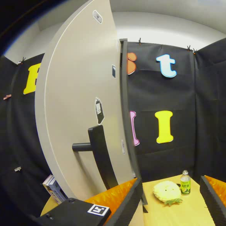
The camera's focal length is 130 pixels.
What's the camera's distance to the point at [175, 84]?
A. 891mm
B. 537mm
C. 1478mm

A

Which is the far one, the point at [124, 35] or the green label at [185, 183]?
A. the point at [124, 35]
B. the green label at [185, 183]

A

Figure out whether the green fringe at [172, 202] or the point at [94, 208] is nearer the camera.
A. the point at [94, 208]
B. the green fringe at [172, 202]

A

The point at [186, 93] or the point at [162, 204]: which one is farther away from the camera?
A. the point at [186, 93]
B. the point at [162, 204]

A

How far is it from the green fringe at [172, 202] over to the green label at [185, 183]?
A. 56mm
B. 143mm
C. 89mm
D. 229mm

B

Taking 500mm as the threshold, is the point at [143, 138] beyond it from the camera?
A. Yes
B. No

A

